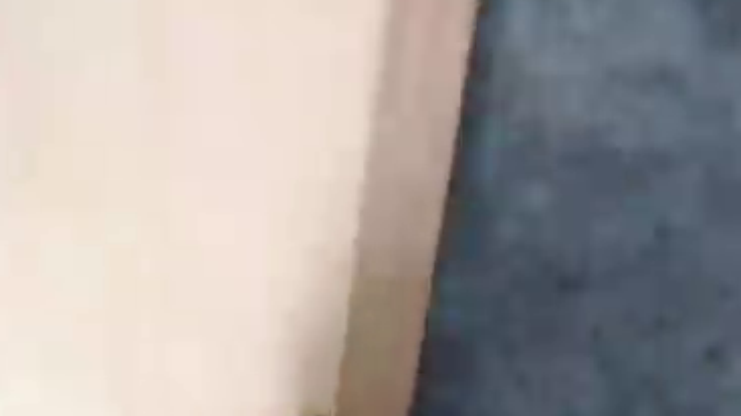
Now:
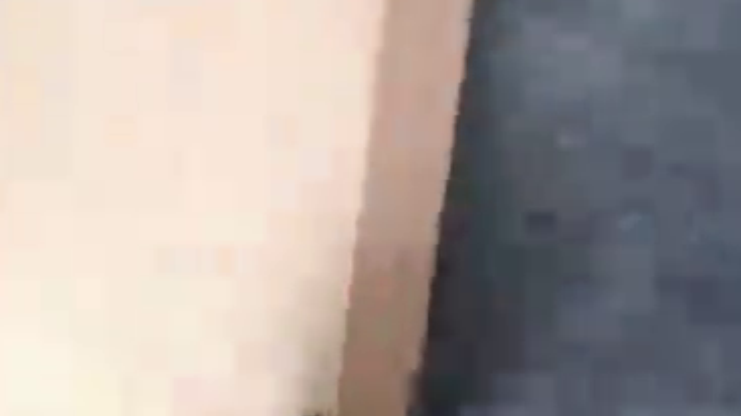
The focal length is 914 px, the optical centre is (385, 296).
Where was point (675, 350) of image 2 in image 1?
out of view
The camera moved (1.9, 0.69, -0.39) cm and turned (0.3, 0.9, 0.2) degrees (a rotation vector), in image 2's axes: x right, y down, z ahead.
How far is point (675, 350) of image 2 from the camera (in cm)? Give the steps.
Same point in image 1: out of view, so can't triangulate
Depth: about 13.1 cm
